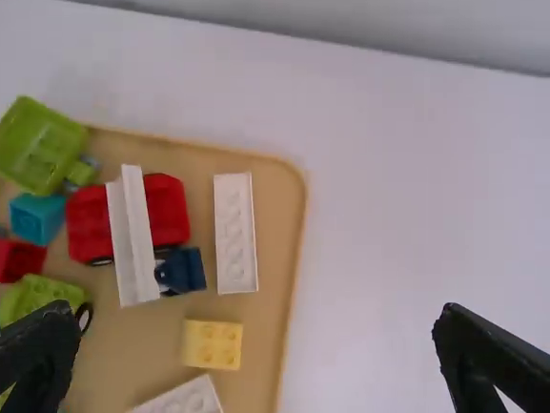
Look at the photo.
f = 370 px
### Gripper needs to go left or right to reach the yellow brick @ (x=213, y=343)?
left

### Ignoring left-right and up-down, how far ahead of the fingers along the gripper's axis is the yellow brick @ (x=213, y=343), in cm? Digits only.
12.4

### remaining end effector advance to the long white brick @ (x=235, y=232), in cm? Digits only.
18.5

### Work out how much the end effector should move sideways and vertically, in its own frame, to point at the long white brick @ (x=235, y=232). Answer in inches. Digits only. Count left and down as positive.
0.6, 3.6

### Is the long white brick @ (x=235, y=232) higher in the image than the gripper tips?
yes

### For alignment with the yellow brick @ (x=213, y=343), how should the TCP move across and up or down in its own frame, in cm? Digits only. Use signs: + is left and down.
2.9, 15.0

